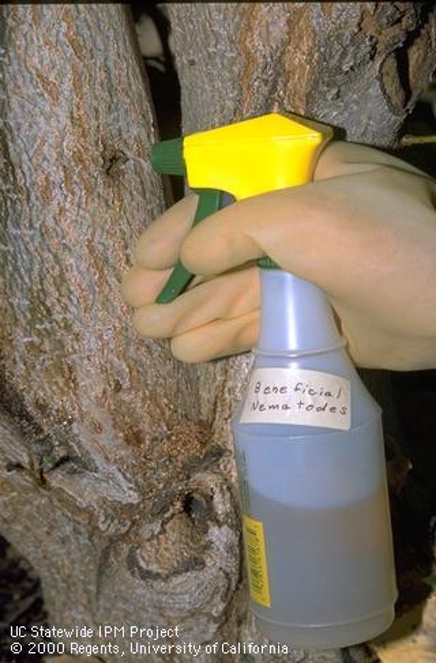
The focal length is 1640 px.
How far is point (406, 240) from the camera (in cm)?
76.4
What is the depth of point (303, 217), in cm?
76.6
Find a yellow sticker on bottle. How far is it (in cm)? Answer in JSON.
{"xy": [256, 561], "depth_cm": 82.9}
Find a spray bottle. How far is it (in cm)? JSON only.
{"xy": [299, 415], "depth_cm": 79.0}
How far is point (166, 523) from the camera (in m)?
0.906
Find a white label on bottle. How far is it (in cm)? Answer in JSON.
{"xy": [297, 398], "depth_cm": 79.1}
